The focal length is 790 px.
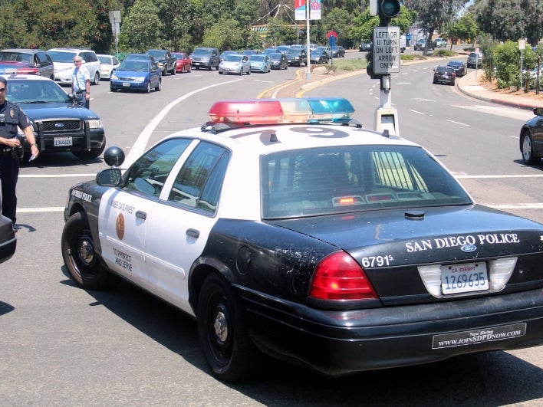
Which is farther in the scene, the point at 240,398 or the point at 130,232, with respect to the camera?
the point at 130,232

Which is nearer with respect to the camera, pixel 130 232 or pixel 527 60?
pixel 130 232

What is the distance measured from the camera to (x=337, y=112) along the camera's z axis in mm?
7419

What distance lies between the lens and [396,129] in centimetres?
1339

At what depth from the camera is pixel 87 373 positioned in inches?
204

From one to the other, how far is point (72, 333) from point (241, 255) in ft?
6.54

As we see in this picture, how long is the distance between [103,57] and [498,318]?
45903 mm

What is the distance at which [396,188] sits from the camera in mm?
5426

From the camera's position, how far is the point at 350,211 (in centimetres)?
499

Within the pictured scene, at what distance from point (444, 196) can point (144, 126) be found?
1860 cm

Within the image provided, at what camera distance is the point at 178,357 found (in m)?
5.49

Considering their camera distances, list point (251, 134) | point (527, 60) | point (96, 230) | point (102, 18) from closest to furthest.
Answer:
point (251, 134), point (96, 230), point (527, 60), point (102, 18)

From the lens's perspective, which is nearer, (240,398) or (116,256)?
(240,398)

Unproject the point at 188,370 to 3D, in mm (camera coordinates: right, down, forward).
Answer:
(-547, 1100, 5238)

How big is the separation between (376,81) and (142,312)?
5348 cm

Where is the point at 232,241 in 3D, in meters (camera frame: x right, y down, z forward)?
(-0.24, 0.23, 4.79)

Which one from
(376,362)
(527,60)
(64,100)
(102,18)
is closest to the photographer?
(376,362)

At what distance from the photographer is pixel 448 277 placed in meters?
4.39

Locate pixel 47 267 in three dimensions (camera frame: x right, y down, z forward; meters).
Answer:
(-2.26, 0.64, 8.08)

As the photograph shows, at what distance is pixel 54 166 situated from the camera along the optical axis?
1562cm

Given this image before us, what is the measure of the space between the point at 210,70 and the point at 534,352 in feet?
196

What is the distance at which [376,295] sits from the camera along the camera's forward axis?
4240 millimetres

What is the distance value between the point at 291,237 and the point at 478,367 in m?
1.72
